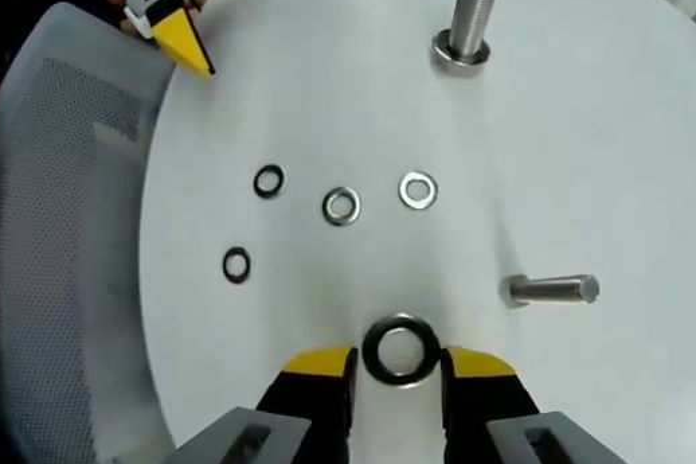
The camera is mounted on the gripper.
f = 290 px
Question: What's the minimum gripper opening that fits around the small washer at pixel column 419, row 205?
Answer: 19 millimetres

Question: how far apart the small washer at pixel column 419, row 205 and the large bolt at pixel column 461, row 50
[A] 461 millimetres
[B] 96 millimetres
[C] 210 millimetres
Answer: [B]

